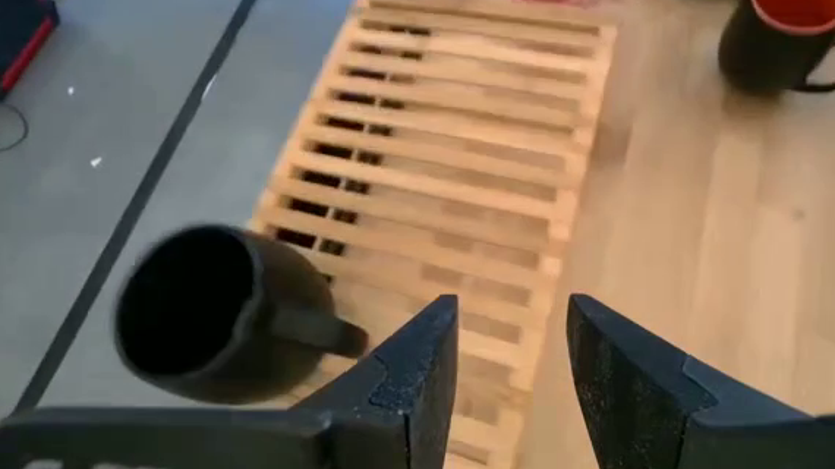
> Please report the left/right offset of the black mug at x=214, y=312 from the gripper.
6.9 in left
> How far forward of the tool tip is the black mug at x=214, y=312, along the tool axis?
6.8 in
